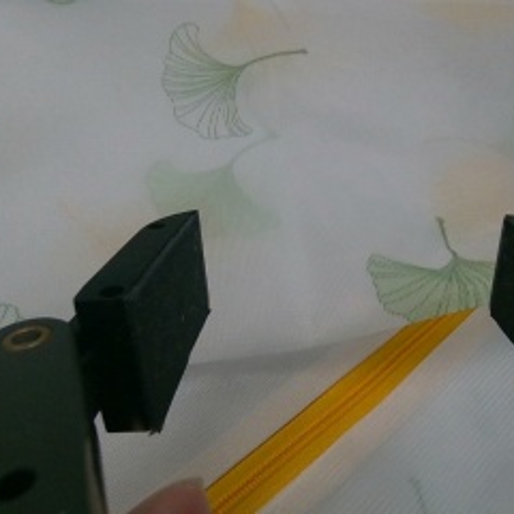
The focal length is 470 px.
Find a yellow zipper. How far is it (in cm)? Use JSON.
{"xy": [266, 470], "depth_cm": 12.4}
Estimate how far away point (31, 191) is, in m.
0.167
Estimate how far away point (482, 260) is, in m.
0.171
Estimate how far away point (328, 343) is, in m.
0.147
